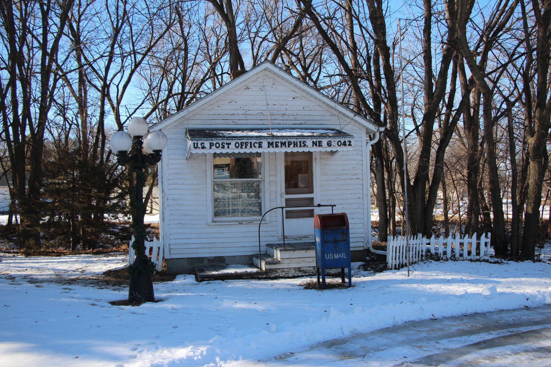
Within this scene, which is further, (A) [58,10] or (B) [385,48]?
(A) [58,10]

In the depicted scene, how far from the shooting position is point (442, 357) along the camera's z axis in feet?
15.6

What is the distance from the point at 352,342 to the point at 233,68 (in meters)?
15.3

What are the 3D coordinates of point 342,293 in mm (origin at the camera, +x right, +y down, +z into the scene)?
(1252, 2052, 7848)

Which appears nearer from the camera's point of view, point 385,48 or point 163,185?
point 163,185

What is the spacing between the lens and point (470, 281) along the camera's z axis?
856 cm

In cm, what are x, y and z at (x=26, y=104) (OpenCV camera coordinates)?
(-985, -311, 1661)

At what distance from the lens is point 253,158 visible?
10961 mm

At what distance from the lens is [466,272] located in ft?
31.1

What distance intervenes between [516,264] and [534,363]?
7.03m

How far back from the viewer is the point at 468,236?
54.5 feet

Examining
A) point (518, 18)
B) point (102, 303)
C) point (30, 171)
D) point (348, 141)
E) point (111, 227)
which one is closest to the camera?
point (102, 303)

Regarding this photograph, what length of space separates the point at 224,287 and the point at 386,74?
26.8ft

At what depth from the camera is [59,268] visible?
36.8 feet

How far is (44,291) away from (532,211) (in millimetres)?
12133

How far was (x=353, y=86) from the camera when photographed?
13.8 metres

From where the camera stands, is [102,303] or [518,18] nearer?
[102,303]

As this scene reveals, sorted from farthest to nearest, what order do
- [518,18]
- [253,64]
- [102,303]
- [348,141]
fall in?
[253,64], [518,18], [348,141], [102,303]

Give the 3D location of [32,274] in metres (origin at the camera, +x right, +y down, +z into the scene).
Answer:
(-5.90, 2.22, 10.20)

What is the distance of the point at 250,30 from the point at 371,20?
11.9 meters

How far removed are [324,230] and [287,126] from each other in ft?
12.4

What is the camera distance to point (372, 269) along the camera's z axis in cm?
1040

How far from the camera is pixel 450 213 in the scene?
115ft
